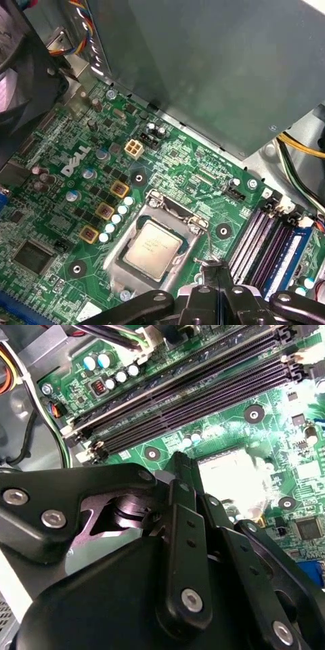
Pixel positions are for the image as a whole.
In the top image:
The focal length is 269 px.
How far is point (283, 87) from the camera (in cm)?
11.9
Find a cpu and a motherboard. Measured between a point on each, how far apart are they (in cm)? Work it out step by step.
Cpu: at (153, 246), depth ~ 18.8 cm
Motherboard: at (64, 222), depth ~ 18.9 cm
Difference across the image ~ 6.5 cm
Depth difference = 18.9 - 18.8 = 0.1 cm
Straight-line distance = sqrt(difference across the image**2 + depth difference**2) = sqrt(6.5**2 + 0.1**2) = 6.5 cm
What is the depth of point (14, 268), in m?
0.178
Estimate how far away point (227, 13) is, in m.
0.101
